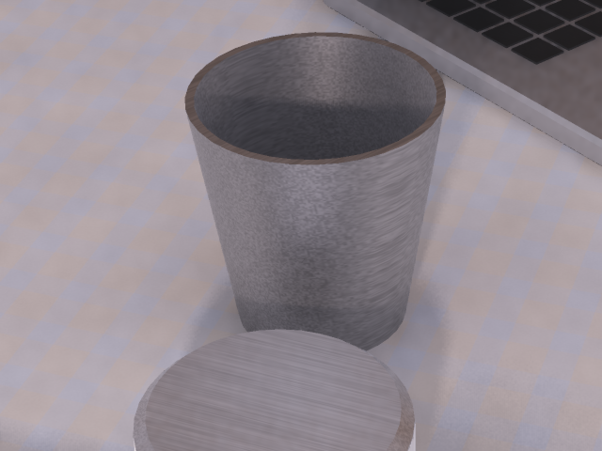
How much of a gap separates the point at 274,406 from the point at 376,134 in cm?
12.8

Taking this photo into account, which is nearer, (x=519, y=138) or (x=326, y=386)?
(x=326, y=386)

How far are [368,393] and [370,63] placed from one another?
0.430 ft

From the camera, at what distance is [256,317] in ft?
1.883

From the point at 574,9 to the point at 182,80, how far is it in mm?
179

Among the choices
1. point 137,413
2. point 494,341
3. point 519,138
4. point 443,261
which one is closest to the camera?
point 137,413

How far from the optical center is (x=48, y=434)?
54.8cm

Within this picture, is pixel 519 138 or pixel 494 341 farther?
pixel 519 138

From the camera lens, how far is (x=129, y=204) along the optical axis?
2.159 ft

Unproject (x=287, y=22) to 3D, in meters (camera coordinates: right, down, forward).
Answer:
(-0.006, -0.095, 0.779)

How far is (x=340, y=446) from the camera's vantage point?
1.598ft

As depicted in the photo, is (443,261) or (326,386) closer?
(326,386)

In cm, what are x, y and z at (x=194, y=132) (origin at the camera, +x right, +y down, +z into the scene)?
(-3.4, -3.0, 53.9)

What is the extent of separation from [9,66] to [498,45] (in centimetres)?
21.9

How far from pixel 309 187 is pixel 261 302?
6.1cm

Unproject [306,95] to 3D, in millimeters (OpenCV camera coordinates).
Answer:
(2, -46, 592)

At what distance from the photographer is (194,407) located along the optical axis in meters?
0.504

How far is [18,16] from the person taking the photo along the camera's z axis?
0.793m

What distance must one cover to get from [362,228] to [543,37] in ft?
0.757

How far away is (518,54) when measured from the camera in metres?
0.721

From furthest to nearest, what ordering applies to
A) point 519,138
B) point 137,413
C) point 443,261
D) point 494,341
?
1. point 519,138
2. point 443,261
3. point 494,341
4. point 137,413

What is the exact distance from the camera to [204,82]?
56.3cm

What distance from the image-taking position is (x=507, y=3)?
0.759 meters
